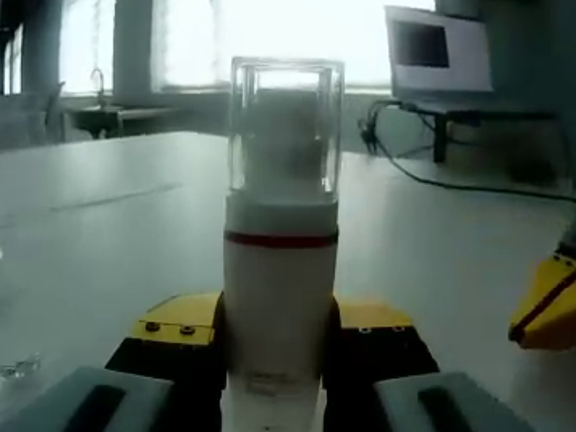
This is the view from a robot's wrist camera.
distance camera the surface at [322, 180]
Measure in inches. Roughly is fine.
Estimated at 3 in.
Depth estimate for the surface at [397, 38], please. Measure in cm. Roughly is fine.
72 cm or so.
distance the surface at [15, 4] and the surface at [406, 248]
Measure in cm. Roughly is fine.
Estimated: 548 cm.
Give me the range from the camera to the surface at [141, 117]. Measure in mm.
1813 mm from the camera.
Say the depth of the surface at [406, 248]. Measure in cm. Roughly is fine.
Roughly 31 cm from the viewpoint.
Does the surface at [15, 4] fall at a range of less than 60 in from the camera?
No.
